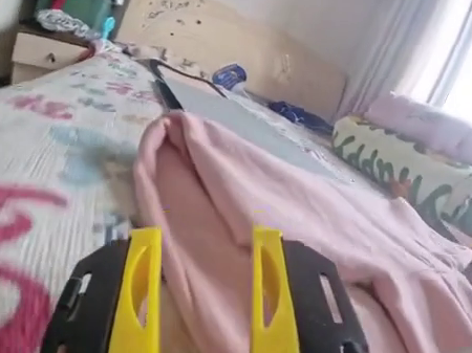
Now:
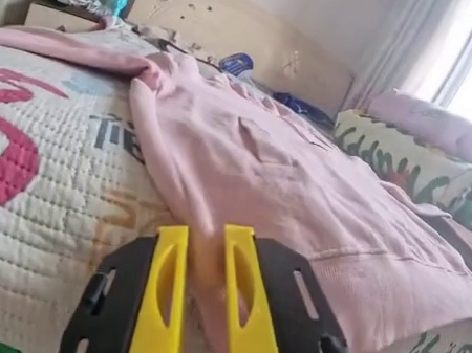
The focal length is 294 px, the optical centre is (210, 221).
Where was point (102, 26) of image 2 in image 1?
[91, 52]
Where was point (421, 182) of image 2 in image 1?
[423, 192]
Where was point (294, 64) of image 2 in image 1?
[287, 71]
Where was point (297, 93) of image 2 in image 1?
[292, 101]
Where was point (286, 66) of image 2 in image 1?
[280, 74]
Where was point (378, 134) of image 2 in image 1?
[377, 142]
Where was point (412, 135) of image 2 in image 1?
[411, 141]
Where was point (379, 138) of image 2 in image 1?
[378, 147]
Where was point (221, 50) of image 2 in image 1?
[213, 64]
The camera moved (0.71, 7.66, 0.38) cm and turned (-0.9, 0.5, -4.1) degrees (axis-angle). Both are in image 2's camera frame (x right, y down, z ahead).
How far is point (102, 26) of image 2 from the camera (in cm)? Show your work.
Match in image 1: (91, 52)
Lens distortion: too large to triangulate
Depth by eye ≈ 126.9 cm
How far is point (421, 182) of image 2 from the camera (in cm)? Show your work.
Match in image 1: (423, 192)
Lens distortion: too large to triangulate
Depth by eye ≈ 94.8 cm
